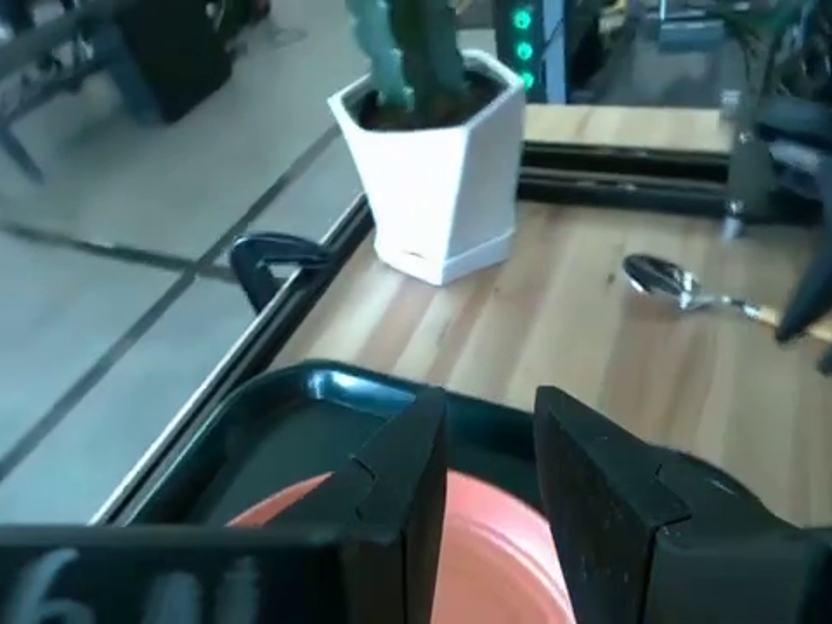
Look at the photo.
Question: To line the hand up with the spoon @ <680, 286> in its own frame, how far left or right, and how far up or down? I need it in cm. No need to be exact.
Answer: right: 16 / down: 6

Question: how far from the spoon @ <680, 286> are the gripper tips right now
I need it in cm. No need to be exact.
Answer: 34

